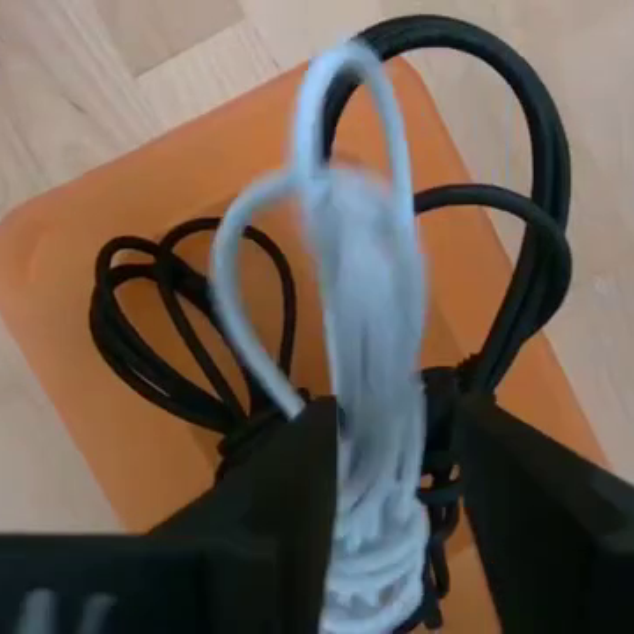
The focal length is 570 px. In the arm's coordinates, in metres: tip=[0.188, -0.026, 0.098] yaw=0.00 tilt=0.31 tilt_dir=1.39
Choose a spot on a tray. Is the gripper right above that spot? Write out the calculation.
Tray: pixel (37, 265)
Where the gripper would land: (388, 408)
Offset right in the image ≈ -0.112 m
Offset up in the image ≈ 0.031 m
Image right, in the arm's axes = (cos(yaw), sin(yaw)) = (cos(0.00), sin(0.00)) = (1.000, 0.000)
Image up, in the arm's axes = (-sin(yaw), cos(yaw)) = (0.000, 1.000)
Move = offset right × image right + offset up × image up = -0.112 × (1.000, 0.000) + 0.031 × (0.000, 1.000) = (-0.112, 0.031) m
Goal = tip + move = (0.188, -0.026) + (-0.112, 0.031) = (0.076, 0.005) m
Distance to move = √((-0.112)² + 0.031²) = 0.116 m
Lined up (within 0.02 m)? 0.116 ≥ 0.02, so no
